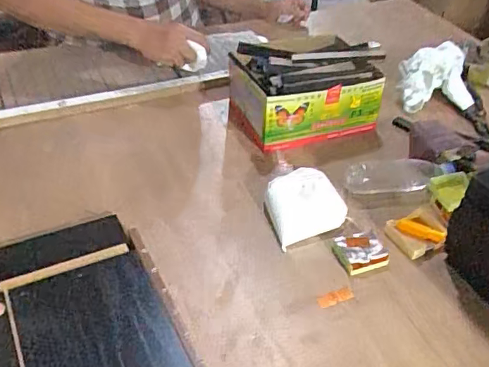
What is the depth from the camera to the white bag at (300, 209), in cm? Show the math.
Opposite edges: (271, 224), (340, 194)
Actual size parallel to the image plane ≈ 11.5 cm
Size in pixels = √((340 - 271)² + (224 - 194)²) = 75 px
Focal length ≈ 500 px
Depth = focal length · actual size / size in pixels = 500 · 11.5 / 75 = 76.7 cm
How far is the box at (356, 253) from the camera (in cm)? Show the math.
Opposite edges: (337, 259), (383, 244)
Actual size parallel to the image plane ≈ 7.0 cm
Size in pixels = √((383 - 337)² + (259 - 244)²) = 48 px
Depth = focal length · actual size / size in pixels = 500 · 7.0 / 48 = 72.9 cm
